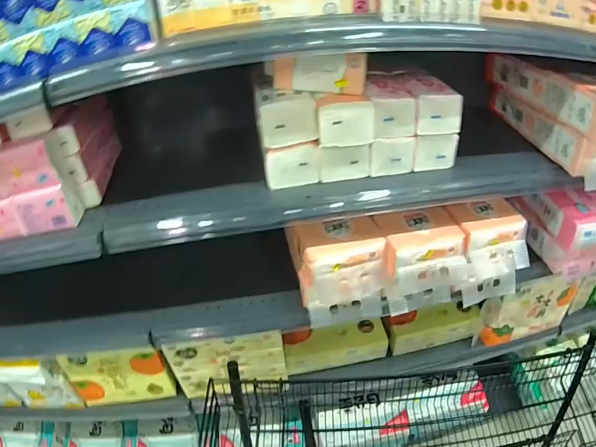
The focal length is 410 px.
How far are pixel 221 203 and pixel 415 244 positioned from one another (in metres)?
0.383

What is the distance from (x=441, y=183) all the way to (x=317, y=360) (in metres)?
0.598

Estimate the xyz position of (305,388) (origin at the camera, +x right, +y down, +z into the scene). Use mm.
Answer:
(32, 619, 1461)

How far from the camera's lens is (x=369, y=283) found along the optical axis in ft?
2.733

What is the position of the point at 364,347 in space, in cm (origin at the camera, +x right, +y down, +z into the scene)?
(19.2, 35.0, 112.1)

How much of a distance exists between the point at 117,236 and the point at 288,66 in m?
0.408

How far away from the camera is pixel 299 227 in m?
0.832

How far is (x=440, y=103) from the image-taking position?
66.9 centimetres

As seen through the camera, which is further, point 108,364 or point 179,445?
point 179,445

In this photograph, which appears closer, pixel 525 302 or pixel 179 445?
pixel 525 302

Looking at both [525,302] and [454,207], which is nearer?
[454,207]

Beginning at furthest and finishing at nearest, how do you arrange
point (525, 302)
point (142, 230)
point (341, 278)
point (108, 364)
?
point (525, 302) > point (108, 364) > point (341, 278) > point (142, 230)

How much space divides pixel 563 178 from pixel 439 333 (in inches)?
22.87

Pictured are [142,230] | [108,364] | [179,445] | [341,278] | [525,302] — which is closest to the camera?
[142,230]

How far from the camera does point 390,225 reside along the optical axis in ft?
2.766

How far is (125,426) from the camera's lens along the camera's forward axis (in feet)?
4.601

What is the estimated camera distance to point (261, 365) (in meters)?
1.011

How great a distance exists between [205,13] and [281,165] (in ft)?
0.962

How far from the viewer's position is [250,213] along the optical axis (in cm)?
73.8

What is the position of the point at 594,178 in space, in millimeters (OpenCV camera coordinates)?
(618, -103, 688)

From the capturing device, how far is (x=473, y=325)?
1153 mm

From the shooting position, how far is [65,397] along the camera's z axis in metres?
1.000

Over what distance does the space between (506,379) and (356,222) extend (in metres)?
1.354
